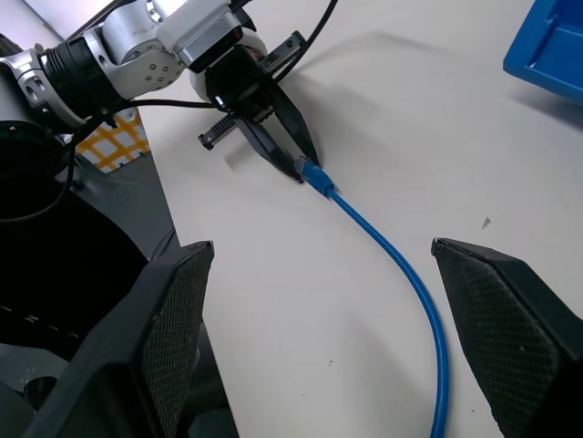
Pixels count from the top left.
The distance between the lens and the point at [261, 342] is 20.9 centimeters.
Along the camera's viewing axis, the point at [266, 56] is 26.7 centimeters out.
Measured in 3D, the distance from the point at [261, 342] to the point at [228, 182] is 14.7 centimeters.
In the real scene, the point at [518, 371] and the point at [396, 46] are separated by 30.2 centimeters, point to point.
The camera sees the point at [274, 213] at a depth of 26.5 centimeters.
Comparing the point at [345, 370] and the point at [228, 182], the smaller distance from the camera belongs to the point at [345, 370].
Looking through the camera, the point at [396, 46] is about 30.5 centimeters away.
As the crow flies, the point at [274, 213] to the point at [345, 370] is 12.3 centimeters.
